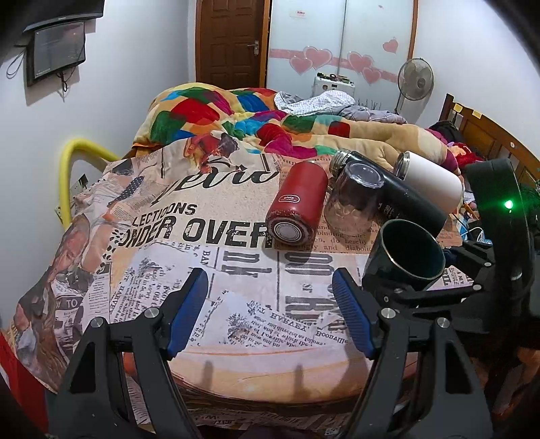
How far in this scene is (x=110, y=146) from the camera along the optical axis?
1.070 meters

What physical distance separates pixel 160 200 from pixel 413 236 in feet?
1.255

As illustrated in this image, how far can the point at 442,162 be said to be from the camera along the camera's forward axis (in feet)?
1.871

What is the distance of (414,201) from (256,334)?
10.36 inches

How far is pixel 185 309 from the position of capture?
0.081 m

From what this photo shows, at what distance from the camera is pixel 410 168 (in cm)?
28.1

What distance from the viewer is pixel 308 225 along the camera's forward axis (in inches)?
8.68

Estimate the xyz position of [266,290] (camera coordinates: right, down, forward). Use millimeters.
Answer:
(-5, 78, 214)

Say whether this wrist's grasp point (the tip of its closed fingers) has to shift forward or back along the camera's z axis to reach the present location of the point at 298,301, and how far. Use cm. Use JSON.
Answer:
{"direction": "forward", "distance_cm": 7.5}

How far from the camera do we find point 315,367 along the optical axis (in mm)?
157

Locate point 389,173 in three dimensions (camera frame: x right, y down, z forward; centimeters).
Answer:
(18.3, -6.8, 27.6)

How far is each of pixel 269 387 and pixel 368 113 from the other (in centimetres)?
91.1

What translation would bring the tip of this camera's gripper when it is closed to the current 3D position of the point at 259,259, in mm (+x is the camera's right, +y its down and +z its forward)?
(-13, 15, 111)

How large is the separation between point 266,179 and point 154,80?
196.9 centimetres

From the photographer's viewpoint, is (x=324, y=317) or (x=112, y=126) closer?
(x=324, y=317)

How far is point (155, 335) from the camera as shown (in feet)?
0.201

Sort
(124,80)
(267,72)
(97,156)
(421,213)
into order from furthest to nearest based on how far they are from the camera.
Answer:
(267,72), (124,80), (97,156), (421,213)

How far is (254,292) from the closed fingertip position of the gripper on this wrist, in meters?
0.094

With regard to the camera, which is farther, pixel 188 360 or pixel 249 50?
pixel 249 50

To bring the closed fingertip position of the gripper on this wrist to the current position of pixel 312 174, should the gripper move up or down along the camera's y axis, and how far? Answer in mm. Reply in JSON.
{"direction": "up", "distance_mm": 92}

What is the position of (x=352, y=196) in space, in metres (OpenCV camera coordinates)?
(0.099, -0.026, 0.237)

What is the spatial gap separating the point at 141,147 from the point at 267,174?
1.969 feet

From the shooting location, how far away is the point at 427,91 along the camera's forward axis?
1.174 meters

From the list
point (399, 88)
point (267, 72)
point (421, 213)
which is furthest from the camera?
point (267, 72)

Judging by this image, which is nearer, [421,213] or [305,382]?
[305,382]

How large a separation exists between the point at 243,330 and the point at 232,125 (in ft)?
2.316

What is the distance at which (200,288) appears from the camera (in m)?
0.104
